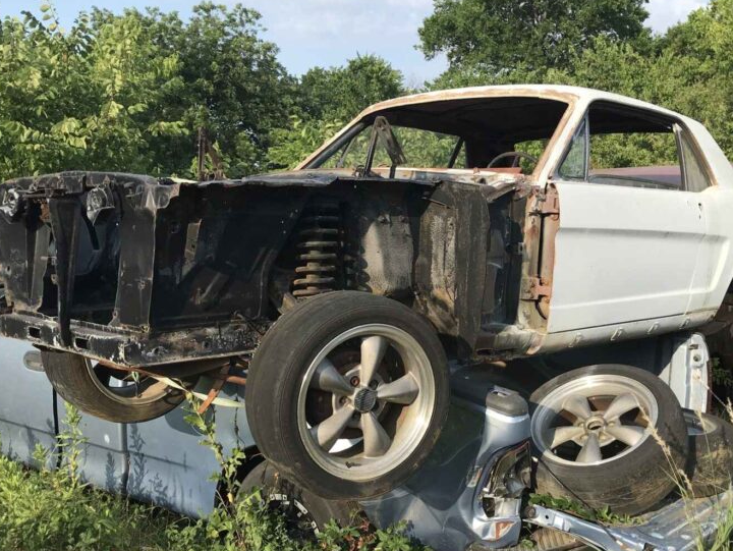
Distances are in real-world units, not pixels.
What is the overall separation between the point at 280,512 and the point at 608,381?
1668 millimetres

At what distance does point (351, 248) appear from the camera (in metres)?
3.31

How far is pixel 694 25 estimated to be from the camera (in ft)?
77.4

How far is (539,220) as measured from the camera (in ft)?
11.6

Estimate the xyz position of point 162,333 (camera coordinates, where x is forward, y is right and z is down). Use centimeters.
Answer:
(281, -74, 21)

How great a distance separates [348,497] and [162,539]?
1.45 metres

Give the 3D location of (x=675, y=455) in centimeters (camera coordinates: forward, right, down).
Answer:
(336, 141, 82)

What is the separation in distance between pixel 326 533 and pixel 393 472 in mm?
482

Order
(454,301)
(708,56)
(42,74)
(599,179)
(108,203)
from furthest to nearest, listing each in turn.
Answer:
(708,56)
(42,74)
(599,179)
(454,301)
(108,203)

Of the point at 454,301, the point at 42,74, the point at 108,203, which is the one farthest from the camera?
the point at 42,74

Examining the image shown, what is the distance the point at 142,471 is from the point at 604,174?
9.82 feet

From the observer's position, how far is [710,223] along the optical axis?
4404 mm

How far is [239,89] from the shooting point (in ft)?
72.4

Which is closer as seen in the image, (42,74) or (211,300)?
(211,300)

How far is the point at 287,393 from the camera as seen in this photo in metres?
2.57

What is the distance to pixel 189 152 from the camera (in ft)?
61.5

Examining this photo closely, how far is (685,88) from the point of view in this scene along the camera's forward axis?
20.1m

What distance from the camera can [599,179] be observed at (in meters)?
4.13

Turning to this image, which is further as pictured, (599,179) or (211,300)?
(599,179)

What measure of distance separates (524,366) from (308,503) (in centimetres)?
160

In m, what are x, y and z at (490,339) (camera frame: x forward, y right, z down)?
(3.40, 0.56, 0.29)

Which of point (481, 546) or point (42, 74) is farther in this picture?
point (42, 74)

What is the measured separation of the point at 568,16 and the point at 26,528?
3580cm
